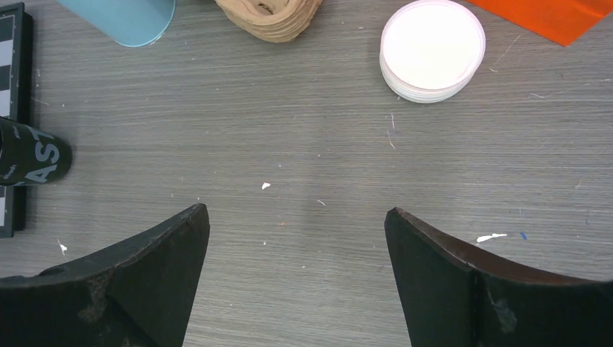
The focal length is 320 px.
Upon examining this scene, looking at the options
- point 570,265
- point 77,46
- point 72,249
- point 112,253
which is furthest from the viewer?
point 77,46

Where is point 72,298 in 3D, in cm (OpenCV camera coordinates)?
(-4.5, 2.4, 6.1)

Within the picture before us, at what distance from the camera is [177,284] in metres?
0.113

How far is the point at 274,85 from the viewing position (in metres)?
0.370

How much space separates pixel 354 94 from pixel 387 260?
0.177m

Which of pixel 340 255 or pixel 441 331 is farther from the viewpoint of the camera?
pixel 340 255

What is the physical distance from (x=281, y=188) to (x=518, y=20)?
29.4 centimetres

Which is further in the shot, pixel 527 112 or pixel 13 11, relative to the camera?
pixel 13 11

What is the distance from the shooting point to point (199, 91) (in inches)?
15.27

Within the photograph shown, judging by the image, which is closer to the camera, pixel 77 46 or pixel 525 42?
pixel 525 42

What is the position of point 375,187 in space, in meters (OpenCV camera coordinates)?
(0.071, 0.014, 0.335)

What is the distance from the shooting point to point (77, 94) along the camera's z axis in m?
0.424

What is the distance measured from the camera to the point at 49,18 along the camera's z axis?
0.447 metres

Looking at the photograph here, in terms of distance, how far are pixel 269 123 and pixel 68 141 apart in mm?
277

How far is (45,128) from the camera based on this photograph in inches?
16.83

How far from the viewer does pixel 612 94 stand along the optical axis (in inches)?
11.89

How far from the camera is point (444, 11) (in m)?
0.298

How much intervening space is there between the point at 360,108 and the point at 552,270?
0.782ft

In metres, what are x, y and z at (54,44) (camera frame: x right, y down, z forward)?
(-0.351, -0.180, 0.440)

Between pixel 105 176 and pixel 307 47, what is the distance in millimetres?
296

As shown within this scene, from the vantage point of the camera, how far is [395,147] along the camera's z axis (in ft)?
1.102

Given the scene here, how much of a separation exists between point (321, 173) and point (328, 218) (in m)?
0.048

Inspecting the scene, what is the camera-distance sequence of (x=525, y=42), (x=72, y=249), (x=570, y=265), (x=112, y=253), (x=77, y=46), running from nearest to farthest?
(x=112, y=253)
(x=570, y=265)
(x=525, y=42)
(x=72, y=249)
(x=77, y=46)
